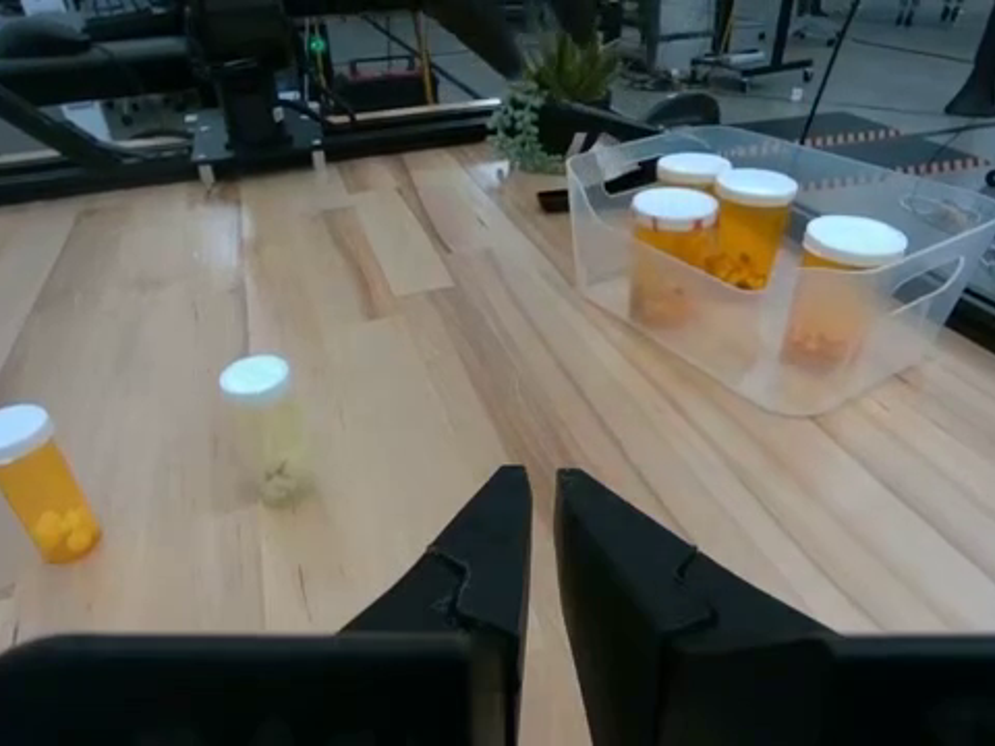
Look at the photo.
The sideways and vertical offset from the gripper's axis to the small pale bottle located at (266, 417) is 98 millimetres left and 54 millimetres down.
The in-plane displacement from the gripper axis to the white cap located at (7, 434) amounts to 183 millimetres left and 48 millimetres down.
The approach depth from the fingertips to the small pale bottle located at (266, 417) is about 150 millimetres.
